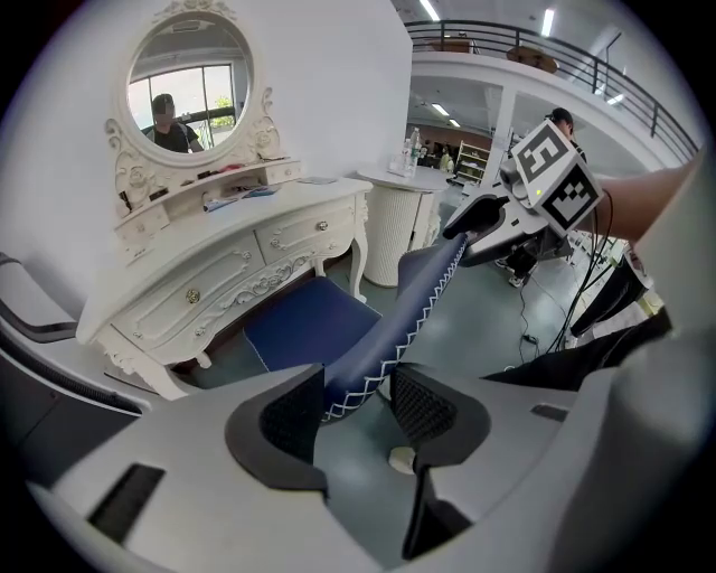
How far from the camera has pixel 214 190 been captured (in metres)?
0.474

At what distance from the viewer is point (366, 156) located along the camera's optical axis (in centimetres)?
109.7

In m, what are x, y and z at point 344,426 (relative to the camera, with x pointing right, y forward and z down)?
(-0.063, 0.642, 0.663)

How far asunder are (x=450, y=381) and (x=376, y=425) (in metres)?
0.854

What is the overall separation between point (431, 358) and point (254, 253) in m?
1.019

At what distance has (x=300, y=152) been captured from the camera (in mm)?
696

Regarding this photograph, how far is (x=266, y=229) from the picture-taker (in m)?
0.396

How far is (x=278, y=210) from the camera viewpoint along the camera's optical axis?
15.01 inches

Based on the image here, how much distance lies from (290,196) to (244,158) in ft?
1.145

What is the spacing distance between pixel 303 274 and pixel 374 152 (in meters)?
1.119

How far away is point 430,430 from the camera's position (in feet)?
0.195

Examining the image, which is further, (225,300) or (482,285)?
(482,285)

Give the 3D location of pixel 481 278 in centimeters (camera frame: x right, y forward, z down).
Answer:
(123.7, 146.4, -5.9)

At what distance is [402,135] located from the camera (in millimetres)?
1330

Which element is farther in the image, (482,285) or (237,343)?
(482,285)

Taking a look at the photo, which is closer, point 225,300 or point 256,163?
point 225,300

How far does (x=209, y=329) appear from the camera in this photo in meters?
0.349
